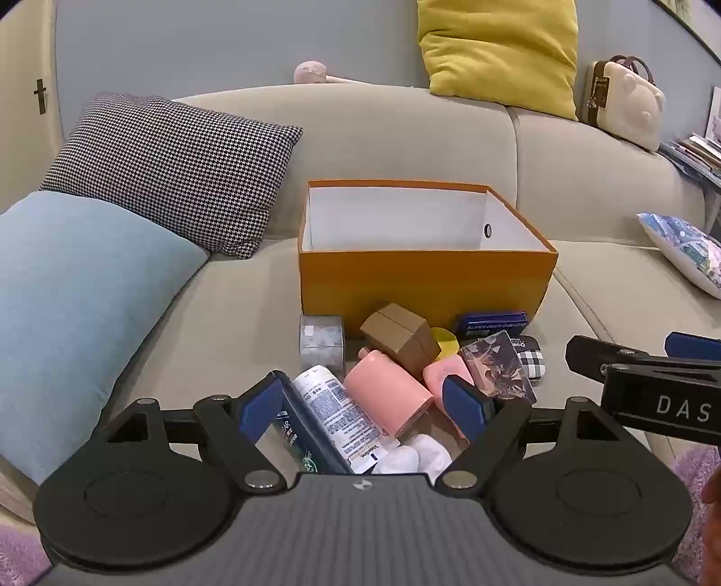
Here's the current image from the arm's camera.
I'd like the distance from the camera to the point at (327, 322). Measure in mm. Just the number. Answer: 327
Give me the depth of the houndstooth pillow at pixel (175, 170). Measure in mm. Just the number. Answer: 428
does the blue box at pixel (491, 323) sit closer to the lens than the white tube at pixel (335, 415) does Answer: No.
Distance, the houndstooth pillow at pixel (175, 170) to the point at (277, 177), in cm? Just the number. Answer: 16.5
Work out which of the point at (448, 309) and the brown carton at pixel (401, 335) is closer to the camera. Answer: brown carton at pixel (401, 335)
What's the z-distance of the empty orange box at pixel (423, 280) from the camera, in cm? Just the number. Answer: 32.5
